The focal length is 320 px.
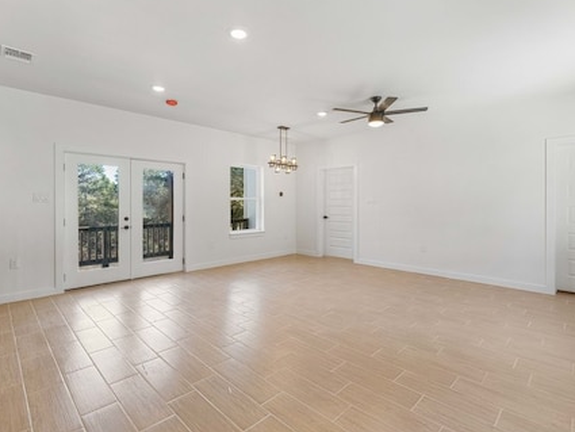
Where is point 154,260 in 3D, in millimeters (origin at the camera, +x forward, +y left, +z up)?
(5625, 2347, -771)

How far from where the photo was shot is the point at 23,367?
2554mm

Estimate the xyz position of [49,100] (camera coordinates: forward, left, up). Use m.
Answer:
(4.41, 3.37, 1.64)

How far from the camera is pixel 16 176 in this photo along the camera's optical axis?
4202 millimetres

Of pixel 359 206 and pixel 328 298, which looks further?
pixel 359 206

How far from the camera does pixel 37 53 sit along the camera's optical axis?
313cm

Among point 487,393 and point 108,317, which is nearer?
point 487,393

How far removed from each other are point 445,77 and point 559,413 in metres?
3.40

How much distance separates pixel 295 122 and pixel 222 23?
3323 millimetres

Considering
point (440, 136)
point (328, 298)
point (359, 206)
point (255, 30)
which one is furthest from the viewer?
point (359, 206)

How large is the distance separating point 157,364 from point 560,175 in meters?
5.57

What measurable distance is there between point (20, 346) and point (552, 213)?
21.4 feet

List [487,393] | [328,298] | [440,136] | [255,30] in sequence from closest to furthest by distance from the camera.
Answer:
[487,393] < [255,30] < [328,298] < [440,136]

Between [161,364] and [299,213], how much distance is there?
18.9 feet

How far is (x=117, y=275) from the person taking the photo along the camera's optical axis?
16.9 ft

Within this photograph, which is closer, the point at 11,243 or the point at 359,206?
the point at 11,243

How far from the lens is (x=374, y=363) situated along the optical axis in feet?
8.65

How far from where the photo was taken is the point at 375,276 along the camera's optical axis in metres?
5.62

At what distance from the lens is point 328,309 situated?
3.93m

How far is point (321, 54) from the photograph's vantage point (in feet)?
10.3

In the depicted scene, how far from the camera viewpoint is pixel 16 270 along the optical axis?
423 centimetres

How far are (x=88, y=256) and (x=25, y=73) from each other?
2.61 m

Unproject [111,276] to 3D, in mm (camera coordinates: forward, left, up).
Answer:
(5104, 2819, -958)
